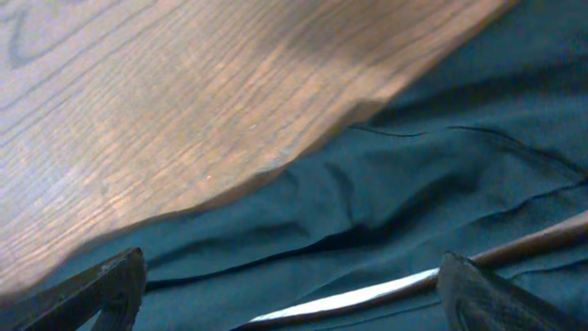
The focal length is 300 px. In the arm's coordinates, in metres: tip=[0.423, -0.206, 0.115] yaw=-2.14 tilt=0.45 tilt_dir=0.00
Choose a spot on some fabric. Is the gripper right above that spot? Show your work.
Fabric: at (454, 175)
Going straight down, the gripper lands at: (335, 203)
Offset right in the picture: about 0.078 m
Offset up in the picture: about 0.024 m
Picture right, in the arm's axes = (cos(yaw), sin(yaw)) = (cos(-2.14), sin(-2.14)) = (-0.539, -0.842)
Picture up, in the arm's axes = (-sin(yaw), cos(yaw)) = (0.842, -0.539)
Move = offset right * picture right + offset up * picture up = 0.078 * (-0.539, -0.842) + 0.024 * (0.842, -0.539) = (-0.022, -0.079) m
New position = tip + move = (0.423, -0.206) + (-0.022, -0.079) = (0.401, -0.285) m
Distance to move = sqrt((-0.022)^2 + (-0.079)^2) = 0.082 m
Lined up (within 0.02 m)? 0.082 >= 0.02, so no
